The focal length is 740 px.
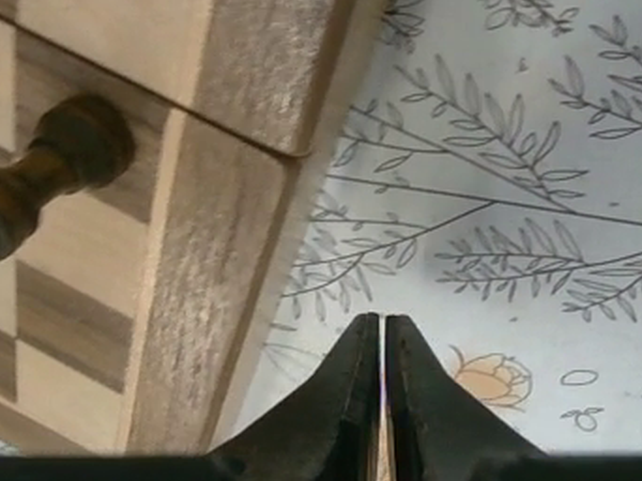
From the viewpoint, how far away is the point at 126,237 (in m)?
0.15

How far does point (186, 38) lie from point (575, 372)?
0.353 feet

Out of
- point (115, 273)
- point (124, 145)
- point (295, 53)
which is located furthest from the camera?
point (115, 273)

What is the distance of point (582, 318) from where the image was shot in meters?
0.15

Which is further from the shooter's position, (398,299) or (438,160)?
(398,299)

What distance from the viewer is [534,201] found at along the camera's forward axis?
0.14m

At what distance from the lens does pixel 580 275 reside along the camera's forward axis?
0.477 feet

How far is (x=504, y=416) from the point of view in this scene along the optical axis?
0.09 meters

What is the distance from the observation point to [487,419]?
9.0 centimetres

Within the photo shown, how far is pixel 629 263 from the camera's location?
140 millimetres

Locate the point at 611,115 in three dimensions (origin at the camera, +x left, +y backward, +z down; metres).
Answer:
(-0.051, -0.125, -0.022)

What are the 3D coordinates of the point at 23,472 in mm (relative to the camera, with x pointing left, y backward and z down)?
(13, -35, 11)

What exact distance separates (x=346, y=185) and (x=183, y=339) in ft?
0.16

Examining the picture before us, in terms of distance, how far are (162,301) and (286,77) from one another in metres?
0.07

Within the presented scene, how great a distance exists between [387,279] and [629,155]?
0.06m

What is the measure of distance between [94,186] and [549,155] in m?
0.08

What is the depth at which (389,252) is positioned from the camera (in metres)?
0.16

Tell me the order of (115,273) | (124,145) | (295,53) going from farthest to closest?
(115,273) > (124,145) > (295,53)

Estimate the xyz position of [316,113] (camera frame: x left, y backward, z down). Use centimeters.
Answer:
(0.1, -12.1, -2.1)

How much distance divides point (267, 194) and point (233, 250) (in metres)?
0.02

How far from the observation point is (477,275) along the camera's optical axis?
15.5 cm

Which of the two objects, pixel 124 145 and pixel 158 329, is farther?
pixel 158 329

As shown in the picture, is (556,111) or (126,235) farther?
(126,235)
